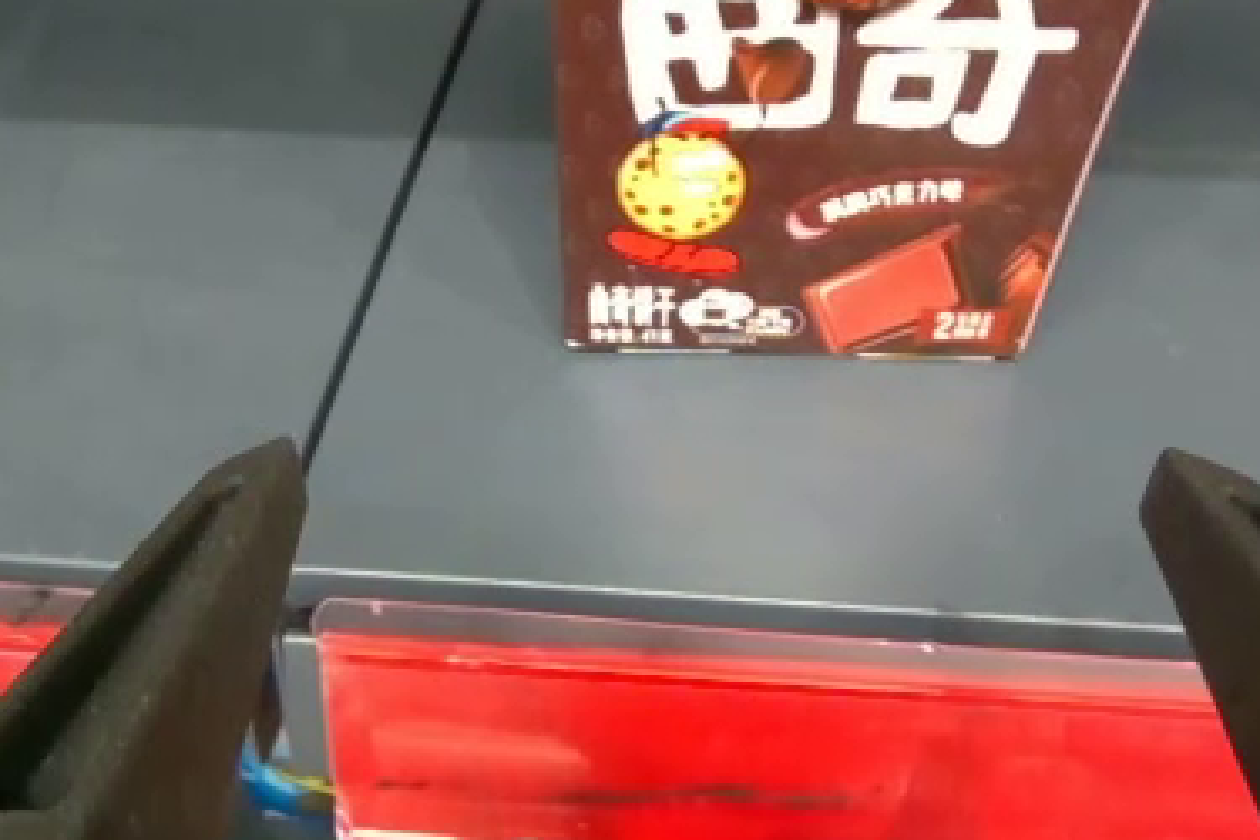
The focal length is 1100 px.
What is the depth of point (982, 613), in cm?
18.0
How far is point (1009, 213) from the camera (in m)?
0.19
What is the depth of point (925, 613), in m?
0.18
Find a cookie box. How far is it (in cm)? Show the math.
Location: (828, 129)
Edges: (559, 134), (1103, 134)
Apparent span = 1103 − 559 = 544 px
Actual span ≈ 8.8 cm
Depth = focal length × actual span / apparent span = 1100 × 8.8 / 544 = 17.8 cm
